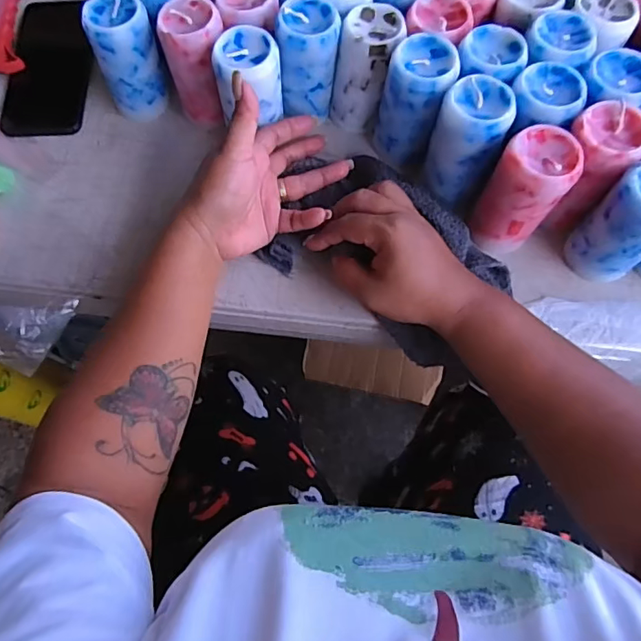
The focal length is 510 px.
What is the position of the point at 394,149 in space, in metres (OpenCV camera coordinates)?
(0.061, -0.147, 0.439)

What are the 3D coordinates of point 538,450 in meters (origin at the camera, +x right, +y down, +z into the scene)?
(0.143, 0.086, 0.352)

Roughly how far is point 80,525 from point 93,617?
58 mm

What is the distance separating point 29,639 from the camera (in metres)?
0.204

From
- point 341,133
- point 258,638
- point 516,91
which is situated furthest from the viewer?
point 341,133

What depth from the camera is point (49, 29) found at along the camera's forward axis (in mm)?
532

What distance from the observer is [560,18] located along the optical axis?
39.6 centimetres

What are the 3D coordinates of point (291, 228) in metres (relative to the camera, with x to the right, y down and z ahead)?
(-0.024, -0.073, 0.403)

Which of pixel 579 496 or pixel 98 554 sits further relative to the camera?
pixel 579 496

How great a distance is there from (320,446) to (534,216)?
838mm

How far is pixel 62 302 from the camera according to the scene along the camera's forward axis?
1.369 feet

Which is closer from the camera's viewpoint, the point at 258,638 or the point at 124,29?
the point at 258,638

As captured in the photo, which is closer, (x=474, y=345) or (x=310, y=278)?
(x=474, y=345)

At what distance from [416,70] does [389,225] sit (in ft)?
0.401

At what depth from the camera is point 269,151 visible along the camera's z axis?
41.3cm

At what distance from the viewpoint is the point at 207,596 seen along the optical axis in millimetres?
230

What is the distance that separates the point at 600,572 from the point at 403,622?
10.6cm

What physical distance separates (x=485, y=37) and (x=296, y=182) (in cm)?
17.7

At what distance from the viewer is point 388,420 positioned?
3.705ft

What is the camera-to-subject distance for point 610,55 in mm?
385

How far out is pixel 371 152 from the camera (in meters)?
0.465

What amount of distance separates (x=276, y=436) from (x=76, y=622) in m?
0.348

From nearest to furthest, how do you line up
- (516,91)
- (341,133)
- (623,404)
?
1. (623,404)
2. (516,91)
3. (341,133)
